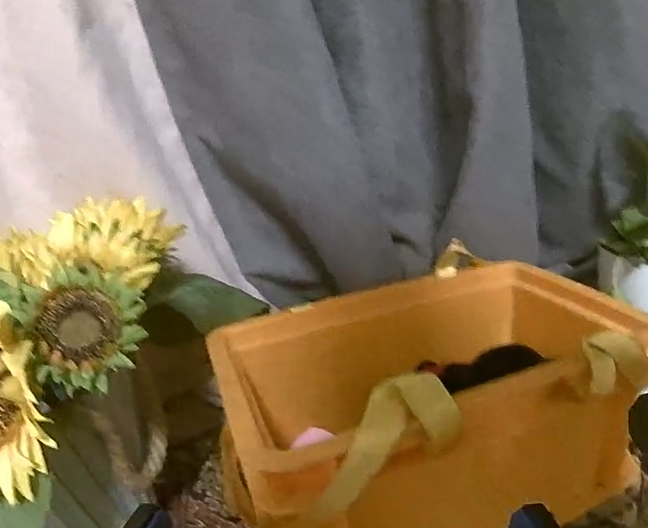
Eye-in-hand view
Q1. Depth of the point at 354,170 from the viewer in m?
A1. The camera is 0.430 m from the point at 354,170.

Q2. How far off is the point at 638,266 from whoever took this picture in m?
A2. It's 0.379 m away.

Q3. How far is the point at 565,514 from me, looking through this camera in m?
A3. Estimated at 0.286 m.

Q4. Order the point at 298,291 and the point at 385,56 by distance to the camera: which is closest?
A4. The nearer one is the point at 385,56.

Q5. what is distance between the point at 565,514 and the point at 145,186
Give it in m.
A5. Roughly 0.420 m in a straight line.

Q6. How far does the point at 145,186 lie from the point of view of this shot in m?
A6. About 0.395 m.

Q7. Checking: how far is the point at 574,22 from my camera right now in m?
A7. Maybe 0.432 m.

